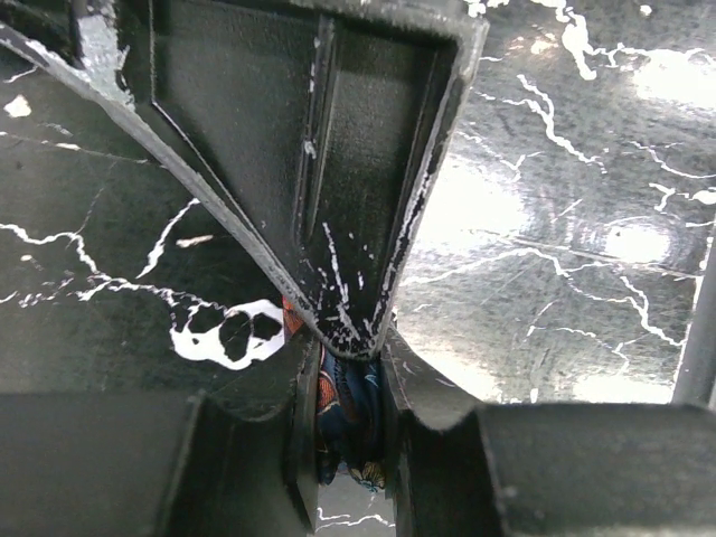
From the camera, how far is the surface at (x=279, y=314)? Report lengths in inches. Digits only. Answer: 6.0
the depth at the surface at (x=201, y=337)? Report lengths in inches. Digits only. Answer: 5.9
Say how far the surface at (x=279, y=314) is from the surface at (x=15, y=273). Report lengths in inches. Digits only. Answer: 3.3
How far from the camera would you say the surface at (x=0, y=347) is? Report lengths in inches. Digits only. Answer: 5.5
Could you estimate how far the surface at (x=185, y=354) is from the camera? Report lengths in inches. Digits only. Answer: 5.9
